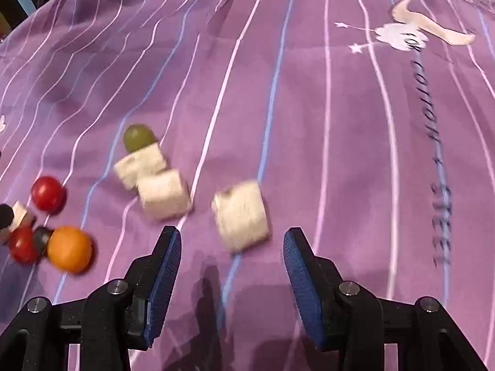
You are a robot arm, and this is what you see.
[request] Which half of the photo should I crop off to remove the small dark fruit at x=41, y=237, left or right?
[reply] Left.
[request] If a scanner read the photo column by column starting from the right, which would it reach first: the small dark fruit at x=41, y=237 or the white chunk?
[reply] The white chunk.
